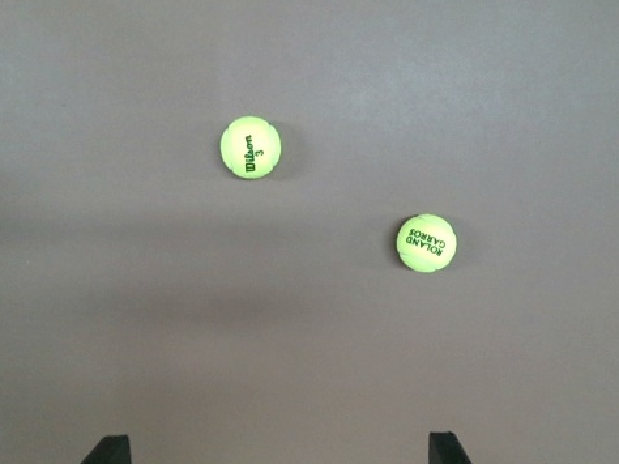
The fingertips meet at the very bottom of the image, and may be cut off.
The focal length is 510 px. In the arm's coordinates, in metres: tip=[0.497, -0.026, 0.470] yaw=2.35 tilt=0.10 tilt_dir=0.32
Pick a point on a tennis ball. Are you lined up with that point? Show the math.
Tennis ball: pixel (251, 145)
Spot straight below the gripper: (318, 227)
Offset right in the image ≈ -0.069 m
Offset up in the image ≈ 0.100 m
Image right, in the arm's axes = (cos(yaw), sin(yaw)) = (cos(2.35), sin(2.35)) = (-0.703, 0.711)
Image up, in the arm's axes = (-sin(yaw), cos(yaw)) = (-0.711, -0.703)
Move = offset right × image right + offset up × image up = -0.069 × (-0.703, 0.711) + 0.100 × (-0.711, -0.703) = (-0.023, -0.119) m
New position = tip + move = (0.497, -0.026) + (-0.023, -0.119) = (0.474, -0.145) m
Length of the move = √((-0.023)² + (-0.119)²) = 0.121 m
Lined up (within 0.02 m)? 0.121 ≥ 0.02, so no
